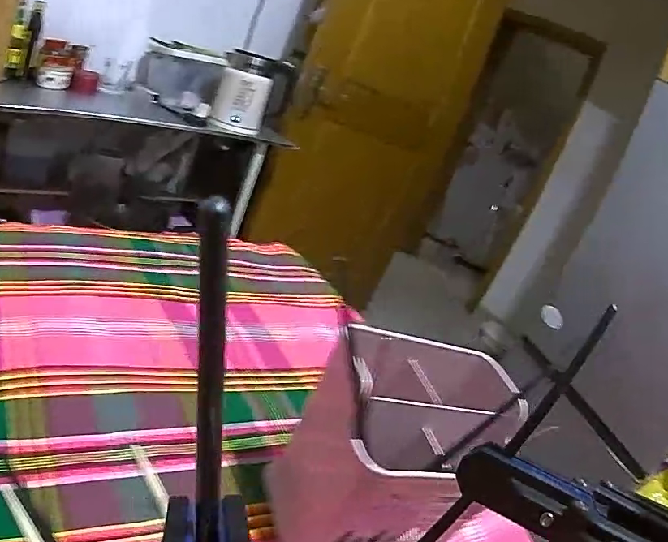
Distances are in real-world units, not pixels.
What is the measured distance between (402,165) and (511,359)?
101.7 cm

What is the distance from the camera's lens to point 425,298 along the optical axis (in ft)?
9.894

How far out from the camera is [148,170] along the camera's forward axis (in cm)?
158.2

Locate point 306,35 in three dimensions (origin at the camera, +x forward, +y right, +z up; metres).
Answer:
(1.626, -0.047, 0.832)

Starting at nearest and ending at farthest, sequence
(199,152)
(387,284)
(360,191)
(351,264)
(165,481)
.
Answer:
1. (165,481)
2. (199,152)
3. (360,191)
4. (351,264)
5. (387,284)

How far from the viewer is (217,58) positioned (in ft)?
4.613

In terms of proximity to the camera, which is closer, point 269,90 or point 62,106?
point 62,106

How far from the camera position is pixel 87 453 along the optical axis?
29.3 centimetres

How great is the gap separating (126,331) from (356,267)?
178.6 cm

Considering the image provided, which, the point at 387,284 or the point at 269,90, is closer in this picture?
the point at 269,90

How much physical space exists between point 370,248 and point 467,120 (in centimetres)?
183.0

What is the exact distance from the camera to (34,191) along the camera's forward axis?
132.0 cm

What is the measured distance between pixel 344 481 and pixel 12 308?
327 mm

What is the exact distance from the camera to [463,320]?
3025mm

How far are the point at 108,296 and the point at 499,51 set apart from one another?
3.529m

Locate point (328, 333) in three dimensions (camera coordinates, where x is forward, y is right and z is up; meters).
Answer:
(0.584, -0.007, -0.073)

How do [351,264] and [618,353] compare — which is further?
[351,264]

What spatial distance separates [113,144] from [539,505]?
5.281 feet

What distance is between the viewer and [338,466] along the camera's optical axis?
0.914 ft

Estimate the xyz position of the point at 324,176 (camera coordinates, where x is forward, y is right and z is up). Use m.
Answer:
(1.781, -0.024, 0.339)

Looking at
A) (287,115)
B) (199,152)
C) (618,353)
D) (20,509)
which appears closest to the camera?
(20,509)

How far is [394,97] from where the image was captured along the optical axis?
177.9 cm

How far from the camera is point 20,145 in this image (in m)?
1.270
